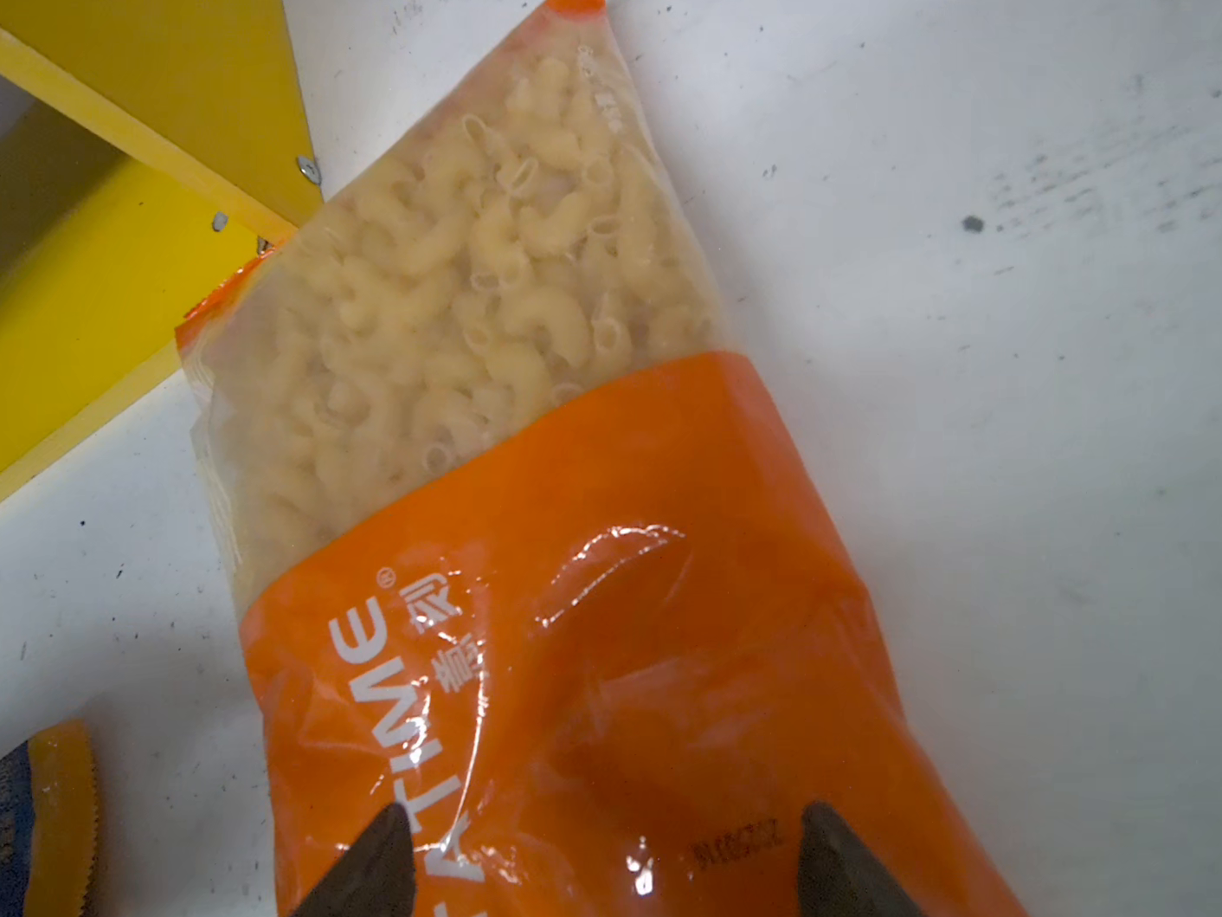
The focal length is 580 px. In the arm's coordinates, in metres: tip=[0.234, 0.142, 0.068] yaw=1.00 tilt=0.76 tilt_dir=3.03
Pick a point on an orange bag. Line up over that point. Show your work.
Orange bag: pixel (573, 653)
Going straight down, the gripper lands at: (644, 806)
Gap right in the picture ≈ -0.015 m
Gap up in the picture ≈ 0.026 m
Picture right, in the arm's axes = (cos(yaw), sin(yaw)) = (cos(1.00), sin(1.00)) = (0.540, 0.841)
Picture up, in the arm's axes = (-sin(yaw), cos(yaw)) = (-0.841, 0.540)
Move = gap right × picture right + gap up × picture up = -0.015 × (0.540, 0.841) + 0.026 × (-0.841, 0.540) = (-0.030, 0.001) m
New position = tip + move = (0.234, 0.142) + (-0.030, 0.001) = (0.204, 0.143) m
Distance to move = √((-0.030)² + 0.001²) = 0.030 m
Lined up to begin with (within 0.02 m)? 0.030 ≥ 0.02, so no
